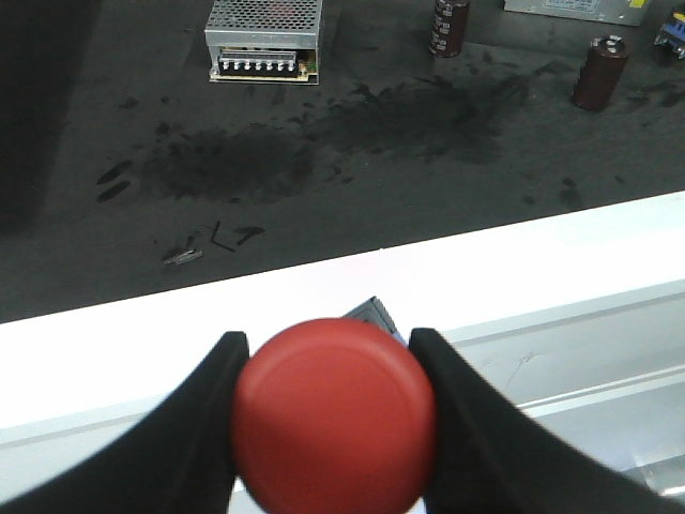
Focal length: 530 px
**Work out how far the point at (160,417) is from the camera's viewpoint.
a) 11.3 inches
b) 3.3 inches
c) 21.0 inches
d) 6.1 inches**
b) 3.3 inches

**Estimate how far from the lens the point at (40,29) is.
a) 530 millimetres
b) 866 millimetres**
a) 530 millimetres

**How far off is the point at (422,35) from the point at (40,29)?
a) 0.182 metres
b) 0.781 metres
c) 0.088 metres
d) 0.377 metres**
d) 0.377 metres

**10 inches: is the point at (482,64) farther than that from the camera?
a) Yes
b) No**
a) Yes

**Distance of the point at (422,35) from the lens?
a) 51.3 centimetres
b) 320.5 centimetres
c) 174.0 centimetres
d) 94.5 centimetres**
a) 51.3 centimetres

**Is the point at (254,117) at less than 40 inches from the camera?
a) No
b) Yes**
b) Yes

